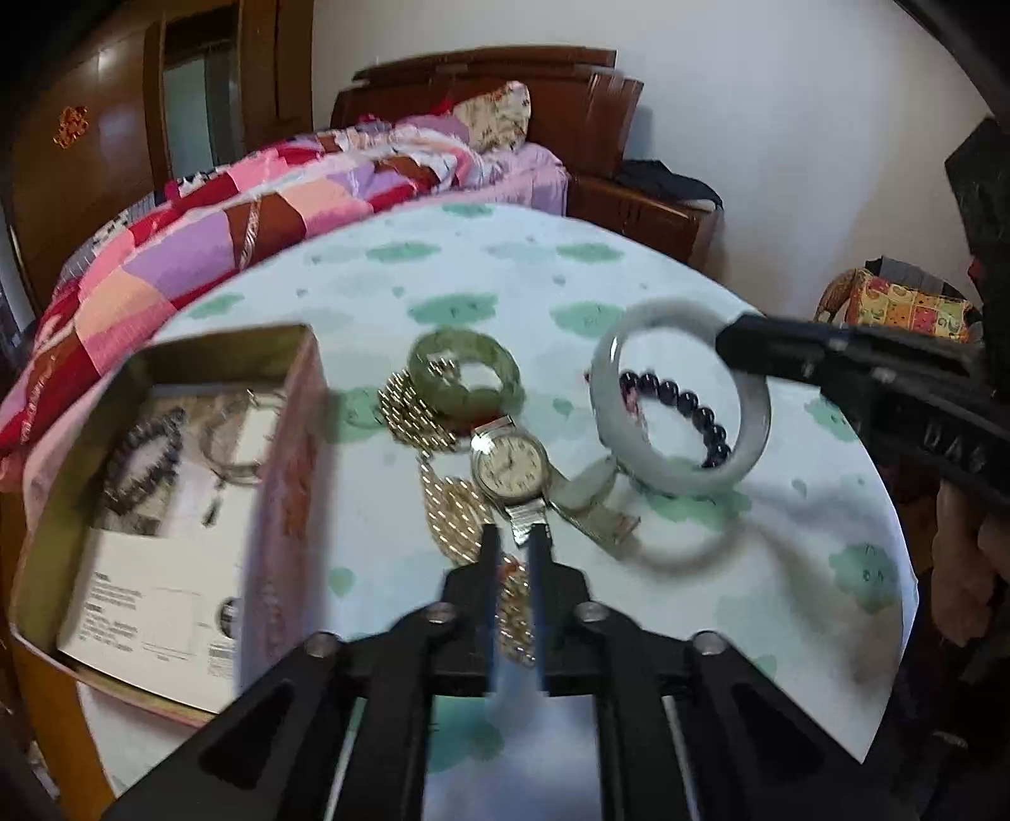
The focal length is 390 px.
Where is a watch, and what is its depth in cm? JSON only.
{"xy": [510, 463], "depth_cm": 17.3}
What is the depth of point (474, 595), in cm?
8.8
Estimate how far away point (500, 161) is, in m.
1.129
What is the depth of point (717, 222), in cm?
129.2
